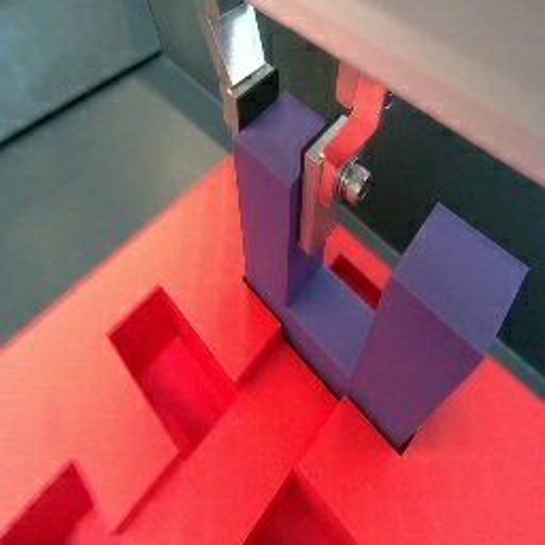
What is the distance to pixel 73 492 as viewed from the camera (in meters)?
0.16

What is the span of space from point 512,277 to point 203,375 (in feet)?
0.54

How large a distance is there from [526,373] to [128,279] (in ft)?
0.85

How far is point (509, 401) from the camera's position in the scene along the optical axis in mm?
158

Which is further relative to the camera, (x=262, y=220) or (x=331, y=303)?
(x=331, y=303)

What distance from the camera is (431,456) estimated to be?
147mm

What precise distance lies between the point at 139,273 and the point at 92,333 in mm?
34

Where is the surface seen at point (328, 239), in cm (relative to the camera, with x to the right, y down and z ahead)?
(3.8, -1.5, 20.2)

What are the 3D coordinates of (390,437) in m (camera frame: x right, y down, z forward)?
(0.057, 0.057, 0.153)

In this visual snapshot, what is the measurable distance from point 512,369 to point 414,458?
0.13m

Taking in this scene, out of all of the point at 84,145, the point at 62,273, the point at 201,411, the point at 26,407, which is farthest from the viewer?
the point at 84,145

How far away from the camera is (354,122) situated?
4.26 inches

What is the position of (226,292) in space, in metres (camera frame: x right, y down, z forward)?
(-0.022, 0.009, 0.185)

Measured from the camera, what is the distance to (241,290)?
18.6 centimetres

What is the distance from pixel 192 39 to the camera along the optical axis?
0.35 meters

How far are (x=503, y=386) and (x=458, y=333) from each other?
92 millimetres

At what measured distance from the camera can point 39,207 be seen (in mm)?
285

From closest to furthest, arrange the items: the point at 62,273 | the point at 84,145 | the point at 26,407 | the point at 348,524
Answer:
the point at 348,524 → the point at 26,407 → the point at 62,273 → the point at 84,145

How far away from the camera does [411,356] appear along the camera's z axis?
11.7 centimetres

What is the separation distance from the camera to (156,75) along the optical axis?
14.80 inches

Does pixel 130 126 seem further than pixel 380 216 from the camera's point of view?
Yes

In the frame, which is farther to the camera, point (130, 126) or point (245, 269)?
point (130, 126)

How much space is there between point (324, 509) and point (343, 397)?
38 millimetres
